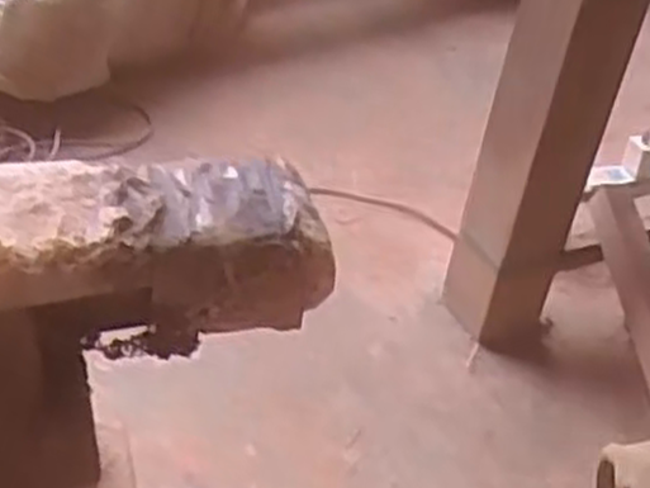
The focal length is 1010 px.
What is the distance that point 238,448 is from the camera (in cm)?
116.7

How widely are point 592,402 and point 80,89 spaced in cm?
88.3

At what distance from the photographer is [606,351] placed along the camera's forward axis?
1360 mm

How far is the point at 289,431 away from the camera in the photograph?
47.11 inches

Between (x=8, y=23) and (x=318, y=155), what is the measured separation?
54.0 cm

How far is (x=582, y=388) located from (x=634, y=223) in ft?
0.710

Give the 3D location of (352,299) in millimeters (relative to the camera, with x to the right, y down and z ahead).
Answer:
(37, 74, 1369)

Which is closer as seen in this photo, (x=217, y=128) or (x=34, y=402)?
(x=34, y=402)

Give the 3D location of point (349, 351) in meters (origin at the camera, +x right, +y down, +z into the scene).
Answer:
(0.031, 0.137, 1.312)

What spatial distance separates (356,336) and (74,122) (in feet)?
1.917

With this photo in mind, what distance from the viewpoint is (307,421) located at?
1211mm

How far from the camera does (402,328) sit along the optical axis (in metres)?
1.366

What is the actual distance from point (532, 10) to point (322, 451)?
0.594m

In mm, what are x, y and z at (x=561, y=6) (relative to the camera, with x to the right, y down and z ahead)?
(294, -294, 1244)

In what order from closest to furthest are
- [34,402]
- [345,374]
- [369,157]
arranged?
[34,402] < [345,374] < [369,157]

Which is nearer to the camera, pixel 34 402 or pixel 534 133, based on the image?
pixel 34 402

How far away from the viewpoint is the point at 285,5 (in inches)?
79.30

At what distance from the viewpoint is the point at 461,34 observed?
2169 millimetres

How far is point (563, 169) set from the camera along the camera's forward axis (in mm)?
1282

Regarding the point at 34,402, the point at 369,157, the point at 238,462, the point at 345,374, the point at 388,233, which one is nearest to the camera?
the point at 34,402

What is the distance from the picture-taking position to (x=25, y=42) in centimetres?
146.1

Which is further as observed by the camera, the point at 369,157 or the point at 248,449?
the point at 369,157

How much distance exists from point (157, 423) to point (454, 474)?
0.340 meters
